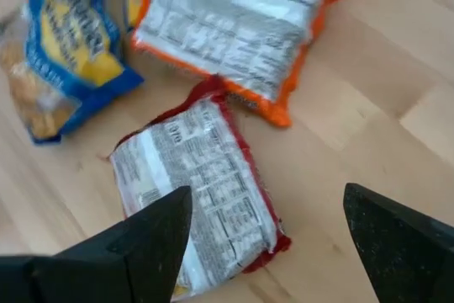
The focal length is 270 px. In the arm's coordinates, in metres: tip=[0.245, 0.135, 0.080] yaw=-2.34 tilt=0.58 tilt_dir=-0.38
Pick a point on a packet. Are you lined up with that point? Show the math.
Packet: pixel (188, 151)
Going straight down, the gripper lands at: (289, 199)
Gap right in the image ≈ -0.066 m
Gap up in the image ≈ 0.032 m
Image right, in the arm's axes = (cos(yaw), sin(yaw)) = (cos(-2.34), sin(-2.34)) = (-0.696, -0.718)
Image up, in the arm's axes = (-sin(yaw), cos(yaw)) = (0.718, -0.696)
Move = gap right × image right + gap up × image up = -0.066 × (-0.696, -0.718) + 0.032 × (0.718, -0.696) = (0.069, 0.025) m
Target = tip + move = (0.245, 0.135) + (0.069, 0.025) = (0.314, 0.160) m
Distance to move = √(0.069² + 0.025²) = 0.073 m
Lined up (within 0.02 m)? 0.073 ≥ 0.02, so no
